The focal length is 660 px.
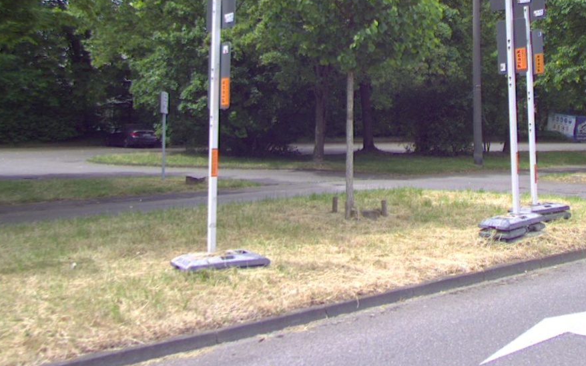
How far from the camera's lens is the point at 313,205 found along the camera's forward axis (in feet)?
37.4

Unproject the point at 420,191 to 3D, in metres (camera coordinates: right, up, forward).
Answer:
(2.63, -0.17, 13.54)

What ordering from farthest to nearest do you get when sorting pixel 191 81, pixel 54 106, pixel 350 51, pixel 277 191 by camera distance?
1. pixel 54 106
2. pixel 191 81
3. pixel 277 191
4. pixel 350 51

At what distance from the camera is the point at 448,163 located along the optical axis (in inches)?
915

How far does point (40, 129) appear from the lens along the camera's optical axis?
130 ft

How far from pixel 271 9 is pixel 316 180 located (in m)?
7.89

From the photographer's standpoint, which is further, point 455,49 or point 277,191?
point 455,49

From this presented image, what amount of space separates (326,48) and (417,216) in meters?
2.76

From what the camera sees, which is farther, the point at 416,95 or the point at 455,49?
the point at 416,95

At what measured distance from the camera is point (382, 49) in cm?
990

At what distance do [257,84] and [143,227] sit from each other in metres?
18.7

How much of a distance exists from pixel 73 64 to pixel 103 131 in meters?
5.28

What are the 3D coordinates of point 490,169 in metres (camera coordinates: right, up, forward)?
(6.63, 0.42, 21.92)

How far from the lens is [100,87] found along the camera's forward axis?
4008 centimetres

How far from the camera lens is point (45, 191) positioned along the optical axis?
45.0 feet

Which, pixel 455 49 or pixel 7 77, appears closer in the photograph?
pixel 455 49

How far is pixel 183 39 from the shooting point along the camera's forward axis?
2336 centimetres

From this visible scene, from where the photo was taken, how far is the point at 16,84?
1489 inches

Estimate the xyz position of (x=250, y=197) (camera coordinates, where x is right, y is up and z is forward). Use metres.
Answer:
(-0.82, -0.27, 13.21)

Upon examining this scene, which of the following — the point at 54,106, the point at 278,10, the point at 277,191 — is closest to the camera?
the point at 278,10

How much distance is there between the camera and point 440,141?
28274mm

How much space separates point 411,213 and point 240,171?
10.9 meters

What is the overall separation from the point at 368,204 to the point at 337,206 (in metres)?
0.86
